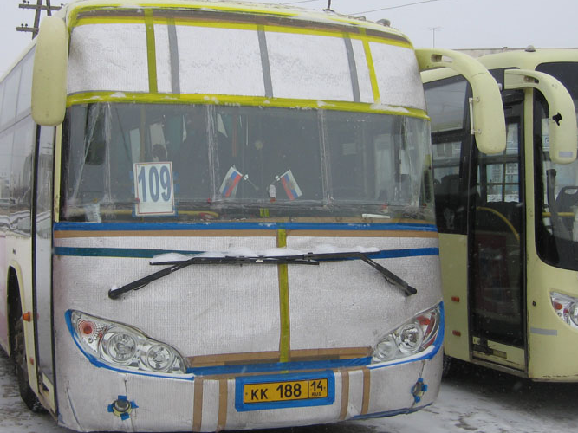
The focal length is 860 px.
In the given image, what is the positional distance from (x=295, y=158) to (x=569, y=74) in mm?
3196

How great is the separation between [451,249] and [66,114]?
439 centimetres

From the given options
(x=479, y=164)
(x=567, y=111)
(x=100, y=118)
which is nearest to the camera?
(x=100, y=118)

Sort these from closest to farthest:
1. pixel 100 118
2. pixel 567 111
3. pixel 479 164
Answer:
pixel 100 118
pixel 567 111
pixel 479 164

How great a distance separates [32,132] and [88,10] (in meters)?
1.19

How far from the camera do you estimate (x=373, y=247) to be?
5.57 m

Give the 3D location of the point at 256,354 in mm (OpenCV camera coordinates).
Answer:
(-200, 831, 5213)

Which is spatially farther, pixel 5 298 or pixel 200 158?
pixel 5 298

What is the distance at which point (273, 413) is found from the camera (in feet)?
17.0

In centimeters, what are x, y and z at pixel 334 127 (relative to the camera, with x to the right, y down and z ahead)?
(29, -58, 565)

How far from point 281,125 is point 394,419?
2.89m

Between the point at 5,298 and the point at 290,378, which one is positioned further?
the point at 5,298

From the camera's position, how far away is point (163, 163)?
5.19 meters

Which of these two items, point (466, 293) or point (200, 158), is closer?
point (200, 158)

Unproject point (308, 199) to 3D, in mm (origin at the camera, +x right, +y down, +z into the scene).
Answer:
(119, -108, 5471)

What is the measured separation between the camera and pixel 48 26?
5.09 meters

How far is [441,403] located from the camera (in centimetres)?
777

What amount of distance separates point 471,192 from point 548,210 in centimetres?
101

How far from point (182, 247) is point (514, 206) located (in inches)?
139

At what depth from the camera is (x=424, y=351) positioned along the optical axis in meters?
5.75

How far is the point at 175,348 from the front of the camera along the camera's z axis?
504 cm

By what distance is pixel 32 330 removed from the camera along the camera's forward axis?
5.98 meters

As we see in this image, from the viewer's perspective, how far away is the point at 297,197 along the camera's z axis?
215 inches
